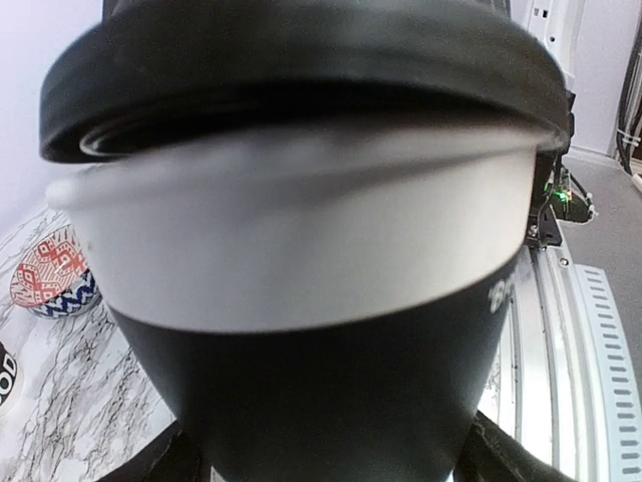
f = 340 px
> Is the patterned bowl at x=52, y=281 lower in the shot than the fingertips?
no
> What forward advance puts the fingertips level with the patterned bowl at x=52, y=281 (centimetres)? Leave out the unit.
17.5
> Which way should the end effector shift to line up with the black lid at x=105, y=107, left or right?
left
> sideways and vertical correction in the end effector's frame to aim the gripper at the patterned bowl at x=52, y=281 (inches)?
left: 11.6; down: 2.4
